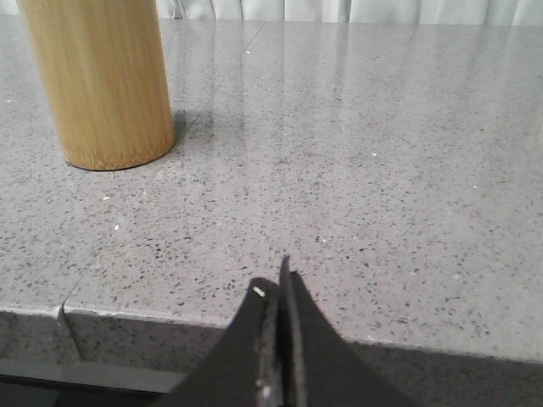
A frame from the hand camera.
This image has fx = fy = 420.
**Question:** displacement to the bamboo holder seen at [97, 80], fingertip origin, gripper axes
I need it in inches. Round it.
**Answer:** left by 4 inches, up by 2 inches and forward by 6 inches

